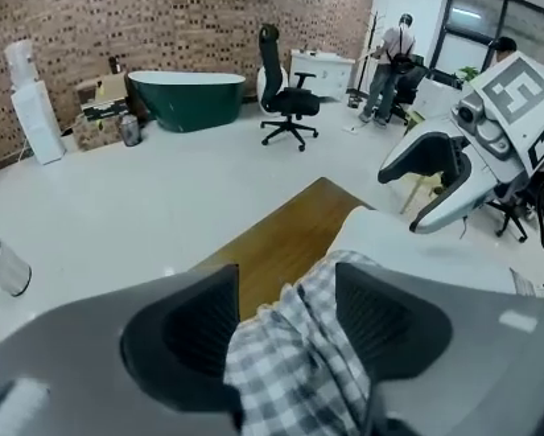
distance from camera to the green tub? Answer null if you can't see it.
1.68m
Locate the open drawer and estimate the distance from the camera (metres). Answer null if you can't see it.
null
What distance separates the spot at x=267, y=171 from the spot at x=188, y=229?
0.80m
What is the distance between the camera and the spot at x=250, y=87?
2.59m
